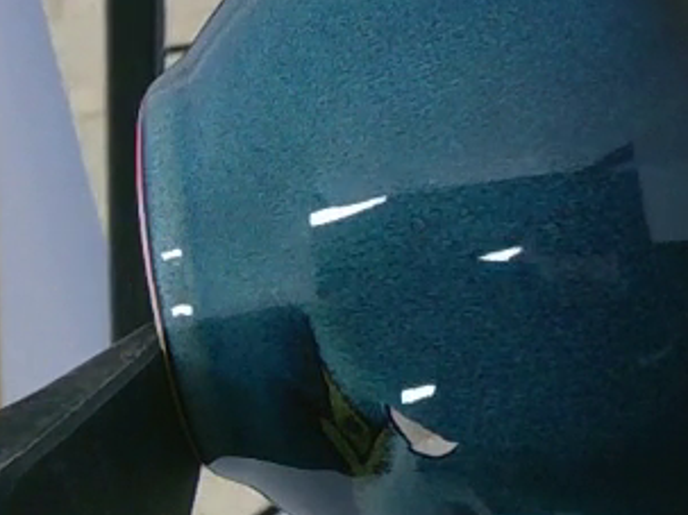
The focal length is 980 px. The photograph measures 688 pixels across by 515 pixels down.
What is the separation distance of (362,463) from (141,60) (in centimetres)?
16.1

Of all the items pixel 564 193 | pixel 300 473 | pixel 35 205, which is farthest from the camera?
pixel 35 205

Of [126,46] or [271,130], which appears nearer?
[271,130]

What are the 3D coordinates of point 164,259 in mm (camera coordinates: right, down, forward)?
(-22, 0, 129)

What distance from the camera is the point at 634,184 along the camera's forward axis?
0.331 feet

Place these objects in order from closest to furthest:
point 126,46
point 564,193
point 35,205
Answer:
point 564,193, point 126,46, point 35,205

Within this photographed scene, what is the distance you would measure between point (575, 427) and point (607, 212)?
0.94 inches

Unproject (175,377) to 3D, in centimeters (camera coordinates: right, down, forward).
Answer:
(-2.0, 1.4, 12.6)

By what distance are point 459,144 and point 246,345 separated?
3.6 cm

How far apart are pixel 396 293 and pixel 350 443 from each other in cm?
1.9

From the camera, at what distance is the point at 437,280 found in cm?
10.8

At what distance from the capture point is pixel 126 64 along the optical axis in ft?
0.822

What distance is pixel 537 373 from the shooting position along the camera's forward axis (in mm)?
106

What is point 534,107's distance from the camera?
4.09 inches

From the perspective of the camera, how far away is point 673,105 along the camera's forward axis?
10.2cm

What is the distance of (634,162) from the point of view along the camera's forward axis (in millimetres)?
101

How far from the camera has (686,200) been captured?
0.331 ft

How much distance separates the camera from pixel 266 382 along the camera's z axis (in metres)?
0.121

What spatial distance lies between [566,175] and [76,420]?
56mm

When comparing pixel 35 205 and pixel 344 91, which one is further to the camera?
pixel 35 205

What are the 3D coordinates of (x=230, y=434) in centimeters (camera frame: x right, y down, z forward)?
(-1.3, 2.1, 12.5)

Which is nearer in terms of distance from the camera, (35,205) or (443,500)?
(443,500)

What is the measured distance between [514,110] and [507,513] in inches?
1.78
